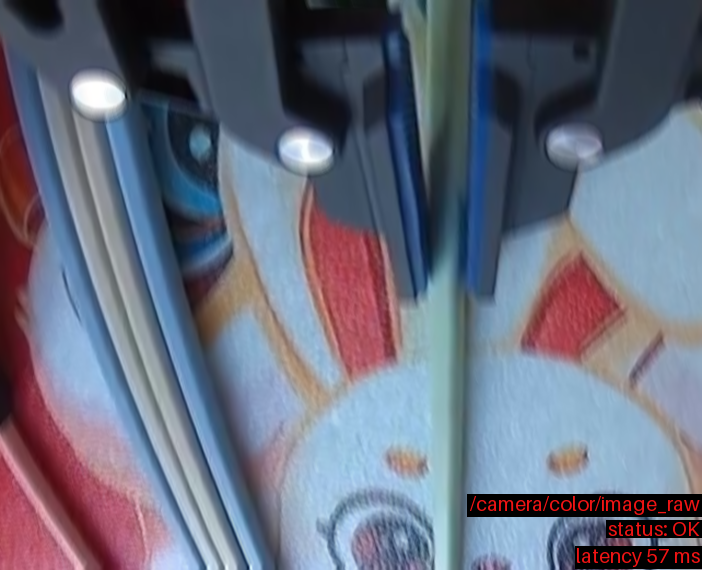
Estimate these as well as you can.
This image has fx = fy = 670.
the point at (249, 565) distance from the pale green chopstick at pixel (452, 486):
5.8 cm
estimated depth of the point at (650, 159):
12.1 cm
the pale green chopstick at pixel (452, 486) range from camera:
14.7 cm
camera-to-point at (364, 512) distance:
15.4 cm
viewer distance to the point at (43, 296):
15.7 cm
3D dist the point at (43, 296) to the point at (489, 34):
12.7 cm
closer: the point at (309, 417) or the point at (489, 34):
the point at (489, 34)
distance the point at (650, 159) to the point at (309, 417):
9.2 cm
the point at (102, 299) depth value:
14.8 cm
